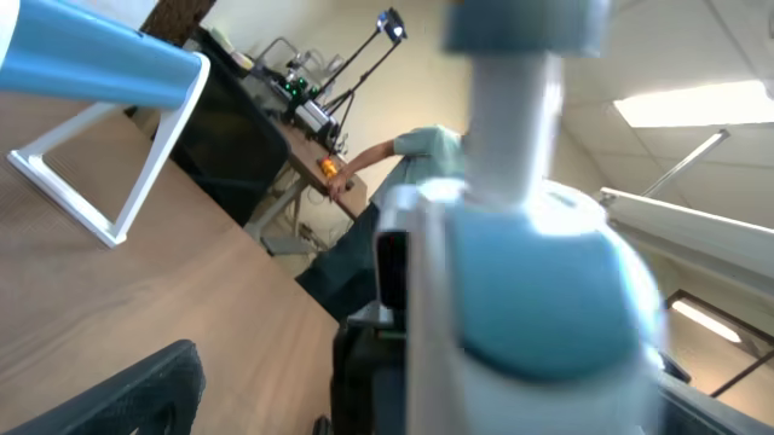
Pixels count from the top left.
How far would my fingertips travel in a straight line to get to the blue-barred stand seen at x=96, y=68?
38.1 cm
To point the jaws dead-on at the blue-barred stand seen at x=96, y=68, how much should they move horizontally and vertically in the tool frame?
left by 26.3 cm; up by 4.0 cm
